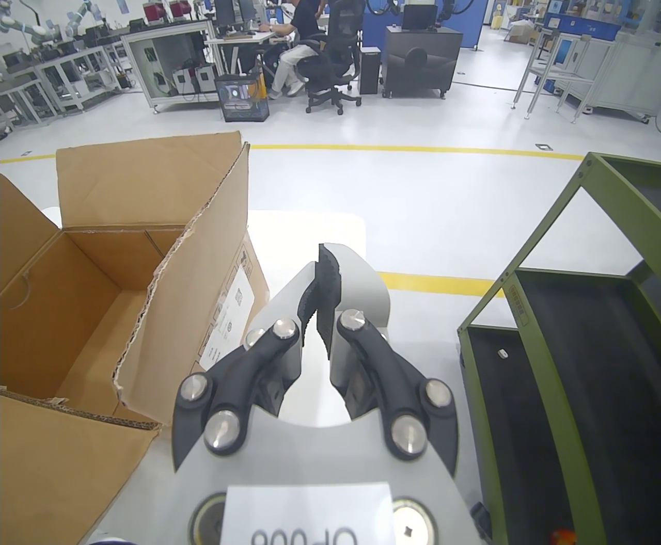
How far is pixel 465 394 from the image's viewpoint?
86.5cm

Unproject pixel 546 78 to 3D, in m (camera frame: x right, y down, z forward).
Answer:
(2.316, -1.905, 2.214)

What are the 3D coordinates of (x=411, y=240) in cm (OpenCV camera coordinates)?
(52.3, -14.8, 138.5)

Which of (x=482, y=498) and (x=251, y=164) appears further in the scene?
(x=251, y=164)

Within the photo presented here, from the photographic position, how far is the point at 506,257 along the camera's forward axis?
1.257 meters

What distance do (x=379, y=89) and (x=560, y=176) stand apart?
2.416m

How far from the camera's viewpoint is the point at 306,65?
2.687 m

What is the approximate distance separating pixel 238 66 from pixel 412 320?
10.376ft

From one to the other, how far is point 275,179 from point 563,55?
3849 millimetres

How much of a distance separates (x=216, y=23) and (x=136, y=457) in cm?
367.9

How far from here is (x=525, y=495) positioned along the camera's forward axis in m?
0.587

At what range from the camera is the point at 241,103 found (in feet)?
8.487

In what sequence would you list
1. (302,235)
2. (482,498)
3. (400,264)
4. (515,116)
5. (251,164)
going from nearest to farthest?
(302,235)
(482,498)
(400,264)
(251,164)
(515,116)

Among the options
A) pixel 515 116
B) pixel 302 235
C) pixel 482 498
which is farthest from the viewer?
pixel 515 116

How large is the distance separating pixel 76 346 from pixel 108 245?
199 mm

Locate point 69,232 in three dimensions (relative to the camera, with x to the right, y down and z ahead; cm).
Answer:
(-37.8, -5.3, 36.6)

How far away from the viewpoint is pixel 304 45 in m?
2.660

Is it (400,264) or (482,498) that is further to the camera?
(400,264)

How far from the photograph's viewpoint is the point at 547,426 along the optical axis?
27.06 inches

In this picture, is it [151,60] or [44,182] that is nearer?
[44,182]

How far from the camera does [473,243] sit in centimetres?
133.9

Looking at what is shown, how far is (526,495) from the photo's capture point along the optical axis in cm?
58.6

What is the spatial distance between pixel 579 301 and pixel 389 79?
3.278 meters
